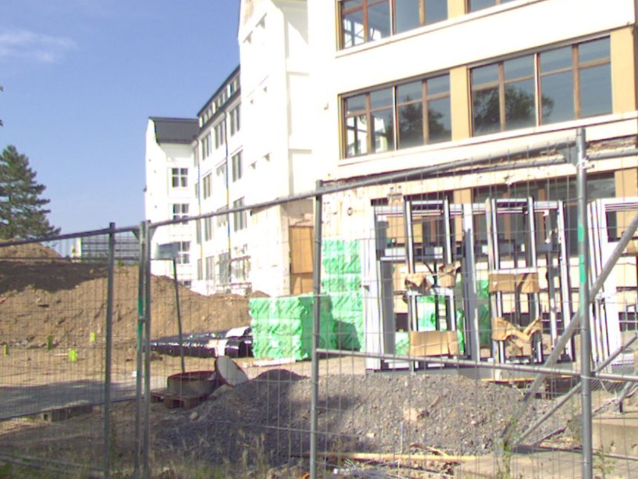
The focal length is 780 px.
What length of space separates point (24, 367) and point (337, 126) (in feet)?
57.0

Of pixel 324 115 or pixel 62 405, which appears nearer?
pixel 62 405

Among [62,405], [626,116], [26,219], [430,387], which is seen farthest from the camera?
[26,219]

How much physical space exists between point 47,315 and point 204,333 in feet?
20.5

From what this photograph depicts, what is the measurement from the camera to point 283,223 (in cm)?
4323

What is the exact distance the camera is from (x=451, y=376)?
9660mm

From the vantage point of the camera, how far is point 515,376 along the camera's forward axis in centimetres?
961

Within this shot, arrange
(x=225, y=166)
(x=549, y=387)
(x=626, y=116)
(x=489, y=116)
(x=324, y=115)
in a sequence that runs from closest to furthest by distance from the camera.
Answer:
(x=549, y=387) < (x=626, y=116) < (x=324, y=115) < (x=489, y=116) < (x=225, y=166)

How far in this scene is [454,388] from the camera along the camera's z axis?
25.3 ft

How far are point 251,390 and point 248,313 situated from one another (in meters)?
10.8

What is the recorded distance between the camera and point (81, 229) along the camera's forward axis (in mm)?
6188

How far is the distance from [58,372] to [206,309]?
5.47 meters

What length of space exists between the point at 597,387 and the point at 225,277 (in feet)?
205

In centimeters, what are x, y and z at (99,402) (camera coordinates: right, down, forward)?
(-320, 232, 1154)

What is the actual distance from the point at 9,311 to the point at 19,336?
1.18 meters

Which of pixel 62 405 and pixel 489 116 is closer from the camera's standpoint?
pixel 62 405

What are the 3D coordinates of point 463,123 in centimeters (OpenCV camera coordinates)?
(503, -390, 2698)

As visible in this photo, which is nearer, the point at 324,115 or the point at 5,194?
the point at 324,115

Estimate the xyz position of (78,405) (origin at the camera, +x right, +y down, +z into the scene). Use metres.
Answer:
(-3.43, 2.32, 11.31)

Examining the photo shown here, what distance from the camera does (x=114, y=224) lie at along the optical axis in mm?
5940

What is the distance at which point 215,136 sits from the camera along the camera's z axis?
75246 millimetres

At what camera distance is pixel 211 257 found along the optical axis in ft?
255

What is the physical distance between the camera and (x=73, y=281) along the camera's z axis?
23969 millimetres
